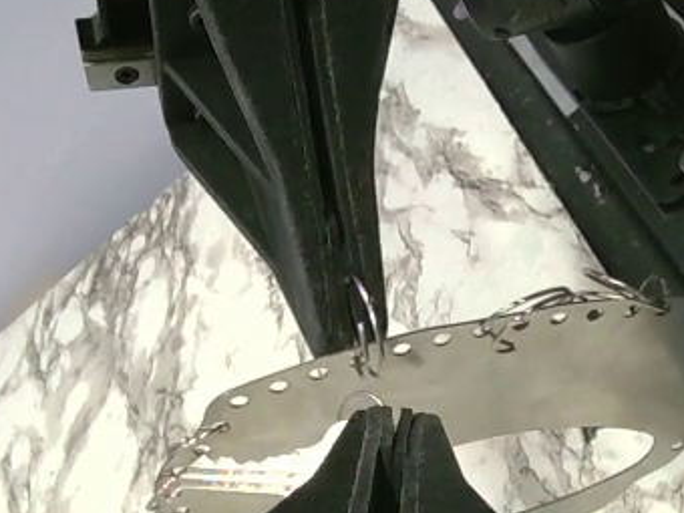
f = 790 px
### The point at (111, 238) — depth, in centimetres?
79.2

### farther from camera: the point at (143, 5) or the point at (320, 246)?
point at (143, 5)

### I'd like the distance from the camera to the point at (55, 93). Measure in centimetres.
72.8

### Judge whether the point at (222, 459) lies more than 40 cm away from the camera. Yes or no?
No

### which of the point at (276, 387) and the point at (505, 276) does the camera see from farther away
point at (505, 276)

